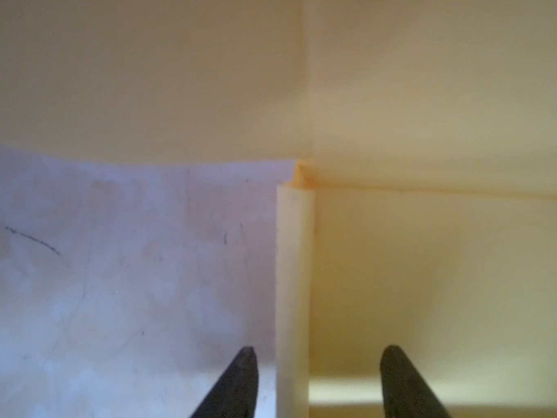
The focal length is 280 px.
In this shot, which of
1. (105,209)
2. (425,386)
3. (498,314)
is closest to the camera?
(425,386)

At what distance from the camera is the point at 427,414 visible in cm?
6.1

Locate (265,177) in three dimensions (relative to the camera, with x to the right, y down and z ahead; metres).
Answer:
(-0.004, -0.011, 0.108)

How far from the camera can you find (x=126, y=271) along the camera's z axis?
12.0cm

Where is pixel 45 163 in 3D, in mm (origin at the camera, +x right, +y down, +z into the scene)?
(-88, -17, 122)

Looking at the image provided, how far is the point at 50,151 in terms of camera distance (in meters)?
0.121

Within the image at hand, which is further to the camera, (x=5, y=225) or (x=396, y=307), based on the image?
(x=5, y=225)

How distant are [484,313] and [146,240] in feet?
0.441

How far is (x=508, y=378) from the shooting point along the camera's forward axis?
0.316 feet

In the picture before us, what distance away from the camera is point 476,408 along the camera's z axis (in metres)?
0.100

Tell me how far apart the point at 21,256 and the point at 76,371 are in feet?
0.156

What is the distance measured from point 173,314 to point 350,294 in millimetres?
70

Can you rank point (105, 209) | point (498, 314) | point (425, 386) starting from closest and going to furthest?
point (425, 386) < point (498, 314) < point (105, 209)

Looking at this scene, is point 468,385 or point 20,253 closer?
point 468,385

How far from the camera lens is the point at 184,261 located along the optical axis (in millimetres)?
116

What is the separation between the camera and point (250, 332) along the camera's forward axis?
11.3 centimetres

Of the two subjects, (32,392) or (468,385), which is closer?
(468,385)

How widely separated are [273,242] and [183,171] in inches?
1.70

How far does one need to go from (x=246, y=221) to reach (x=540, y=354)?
0.124m

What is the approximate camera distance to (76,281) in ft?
0.404

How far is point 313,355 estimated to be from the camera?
108 millimetres

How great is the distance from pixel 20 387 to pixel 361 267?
145mm

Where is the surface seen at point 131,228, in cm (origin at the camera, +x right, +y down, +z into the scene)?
(-5.6, 0.7, 11.8)
